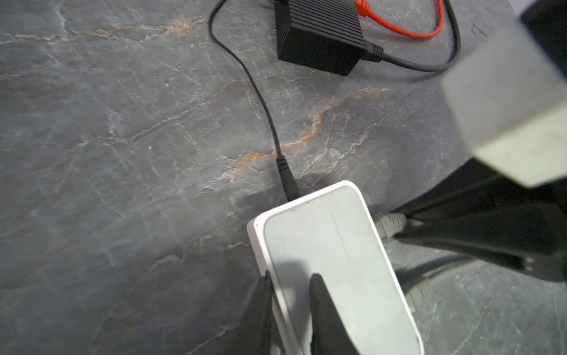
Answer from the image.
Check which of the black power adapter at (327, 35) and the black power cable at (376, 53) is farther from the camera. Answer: In this photo, of the black power adapter at (327, 35) and the black power cable at (376, 53), the more distant one is the black power cable.
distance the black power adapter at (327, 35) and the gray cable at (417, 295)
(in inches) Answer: The actual distance between the black power adapter at (327, 35) and the gray cable at (417, 295) is close to 7.1 in.
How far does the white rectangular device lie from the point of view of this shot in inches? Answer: In this image, the depth of the white rectangular device is roughly 4.3 in.
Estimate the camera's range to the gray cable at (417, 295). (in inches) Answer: From the lens, the gray cable at (417, 295) is about 5.2 in away.
